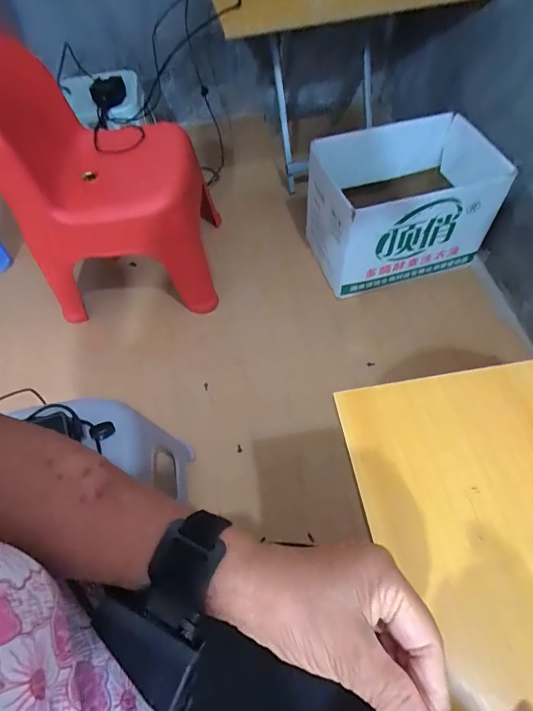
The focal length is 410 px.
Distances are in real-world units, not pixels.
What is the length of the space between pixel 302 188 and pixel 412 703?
136.5cm

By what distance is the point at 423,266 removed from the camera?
107.7cm

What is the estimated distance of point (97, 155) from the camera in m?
0.96

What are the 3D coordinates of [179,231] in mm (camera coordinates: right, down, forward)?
(-200, -286, 942)

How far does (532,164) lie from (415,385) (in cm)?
81.4

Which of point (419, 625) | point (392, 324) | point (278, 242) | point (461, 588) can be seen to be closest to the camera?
point (419, 625)

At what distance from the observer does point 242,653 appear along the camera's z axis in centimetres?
31.8

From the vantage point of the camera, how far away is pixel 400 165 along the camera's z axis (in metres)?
1.08

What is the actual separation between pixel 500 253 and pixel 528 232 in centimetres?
11.2

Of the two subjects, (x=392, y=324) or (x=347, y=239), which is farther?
(x=392, y=324)

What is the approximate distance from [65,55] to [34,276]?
0.60m

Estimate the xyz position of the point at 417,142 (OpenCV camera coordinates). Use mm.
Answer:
(379, -535, 1030)

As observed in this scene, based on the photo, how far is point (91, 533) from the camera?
9.34 inches

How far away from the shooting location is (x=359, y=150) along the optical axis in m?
1.03

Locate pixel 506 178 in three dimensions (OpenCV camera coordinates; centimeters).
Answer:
(52.3, -38.6, 89.4)

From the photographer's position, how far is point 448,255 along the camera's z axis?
3.508 feet

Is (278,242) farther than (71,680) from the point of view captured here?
Yes

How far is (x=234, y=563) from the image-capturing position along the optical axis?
0.739ft

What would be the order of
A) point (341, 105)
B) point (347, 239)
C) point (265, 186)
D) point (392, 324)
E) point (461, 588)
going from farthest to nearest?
point (341, 105) → point (265, 186) → point (392, 324) → point (347, 239) → point (461, 588)

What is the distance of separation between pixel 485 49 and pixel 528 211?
43.3cm

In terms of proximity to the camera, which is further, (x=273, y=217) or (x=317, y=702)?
(x=273, y=217)

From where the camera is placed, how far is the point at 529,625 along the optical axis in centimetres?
27.4

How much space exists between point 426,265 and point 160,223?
680mm
